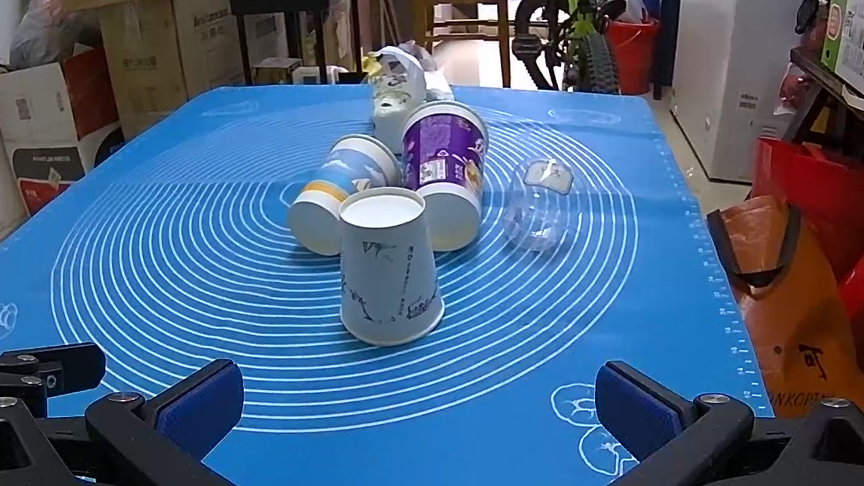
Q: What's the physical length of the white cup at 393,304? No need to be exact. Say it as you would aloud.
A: ninety-five millimetres
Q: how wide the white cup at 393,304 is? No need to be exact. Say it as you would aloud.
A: fifty-six millimetres
